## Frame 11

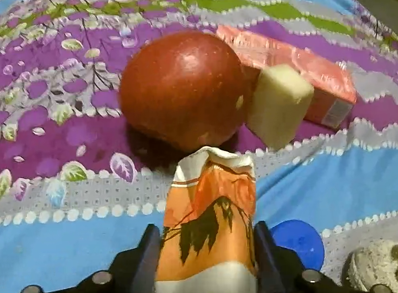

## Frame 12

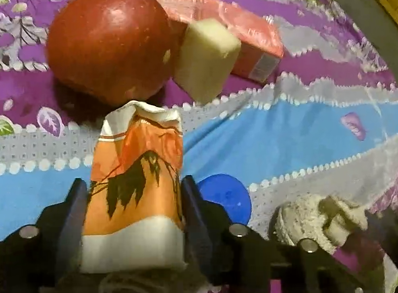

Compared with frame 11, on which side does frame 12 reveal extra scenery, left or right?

Right.

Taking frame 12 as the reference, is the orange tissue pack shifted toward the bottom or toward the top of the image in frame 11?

Toward the bottom.

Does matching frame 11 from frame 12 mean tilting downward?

No.

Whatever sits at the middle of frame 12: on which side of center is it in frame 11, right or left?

Right.

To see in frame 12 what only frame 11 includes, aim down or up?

Up.

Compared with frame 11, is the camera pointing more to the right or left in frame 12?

Right.

